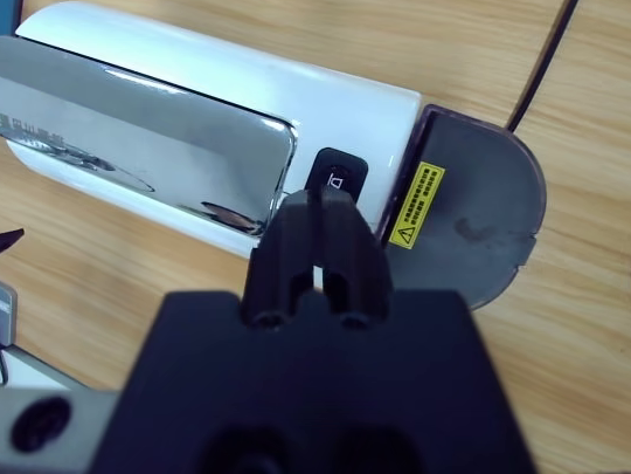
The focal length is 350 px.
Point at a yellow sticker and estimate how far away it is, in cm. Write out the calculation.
Position in the image: (428, 176)
Endpoints: (400, 245), (433, 165)
Apparent size = √((433 - 400)² + (245 - 165)²) = 87 px
Real size ≈ 4.4 cm
Distance = focal length · real size / apparent size = 350 · 4.4 / 87 = 17.7 cm
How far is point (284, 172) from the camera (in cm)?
13.4
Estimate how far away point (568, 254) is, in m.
0.316
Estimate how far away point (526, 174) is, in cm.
16.2
